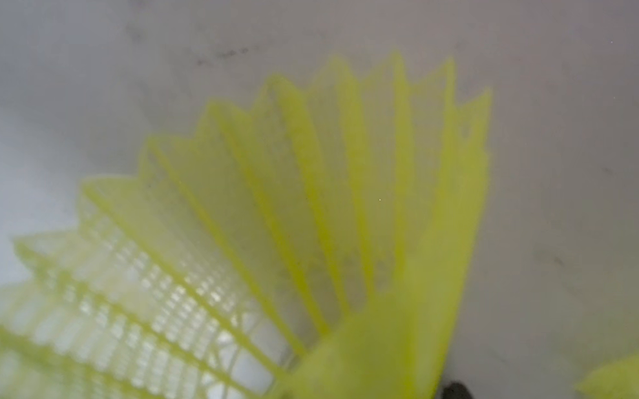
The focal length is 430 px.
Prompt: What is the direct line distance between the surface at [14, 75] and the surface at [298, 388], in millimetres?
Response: around 75 mm

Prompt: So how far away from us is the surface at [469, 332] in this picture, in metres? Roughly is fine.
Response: around 0.09 m

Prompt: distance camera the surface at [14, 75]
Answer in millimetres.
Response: around 81 mm

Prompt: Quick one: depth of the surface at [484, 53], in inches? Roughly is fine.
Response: around 3 in

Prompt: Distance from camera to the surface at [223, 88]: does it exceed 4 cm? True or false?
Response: true

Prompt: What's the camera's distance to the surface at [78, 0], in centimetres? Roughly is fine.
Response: around 8 cm

